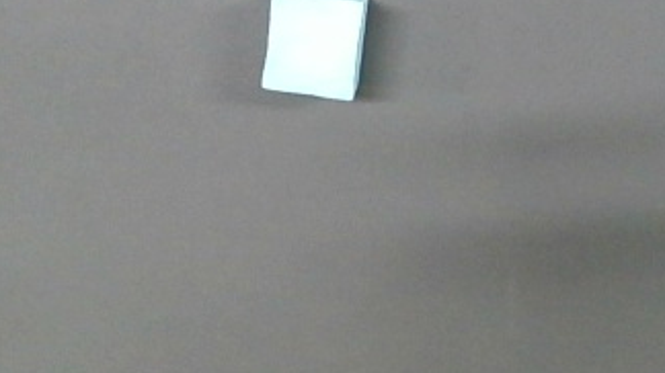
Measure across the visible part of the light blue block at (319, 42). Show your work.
Physical size ≈ 5.7 cm
Opposite edges: (270, 37), (362, 48)
Size in the image = sqrt((362 - 270)^2 + (48 - 37)^2) = 93 px
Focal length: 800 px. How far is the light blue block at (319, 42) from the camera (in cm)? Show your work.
Depth = focal length * physical size / size in the image = 800 * 5.7 / 93 = 49.0 cm
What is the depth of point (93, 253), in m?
0.588
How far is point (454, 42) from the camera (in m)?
0.546
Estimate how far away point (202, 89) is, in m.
0.558
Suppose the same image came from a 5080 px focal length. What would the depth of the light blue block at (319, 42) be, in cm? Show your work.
Depth = focal length * physical size / size in the image = 5080 * 5.7 / 93 = 311.4 cm
